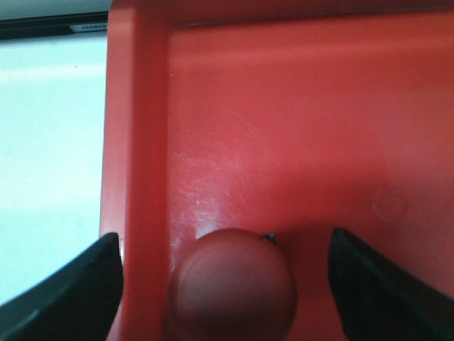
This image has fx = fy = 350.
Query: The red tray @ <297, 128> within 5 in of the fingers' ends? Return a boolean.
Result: True
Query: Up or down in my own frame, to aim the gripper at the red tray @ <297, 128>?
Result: up
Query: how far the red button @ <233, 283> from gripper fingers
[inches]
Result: 0.6
